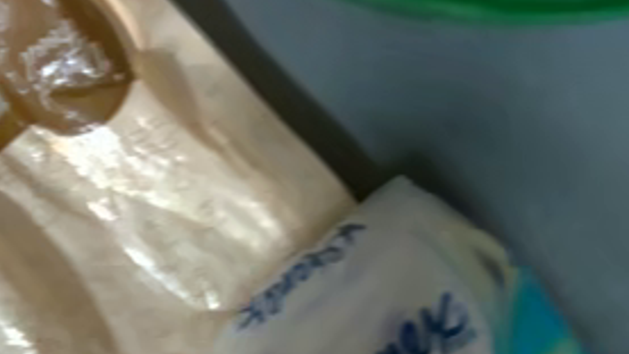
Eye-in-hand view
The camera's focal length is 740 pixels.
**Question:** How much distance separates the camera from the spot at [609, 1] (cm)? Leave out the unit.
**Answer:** 12.7

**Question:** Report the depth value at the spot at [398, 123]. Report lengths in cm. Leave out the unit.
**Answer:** 13.3

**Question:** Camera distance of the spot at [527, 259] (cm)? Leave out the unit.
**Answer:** 13.8

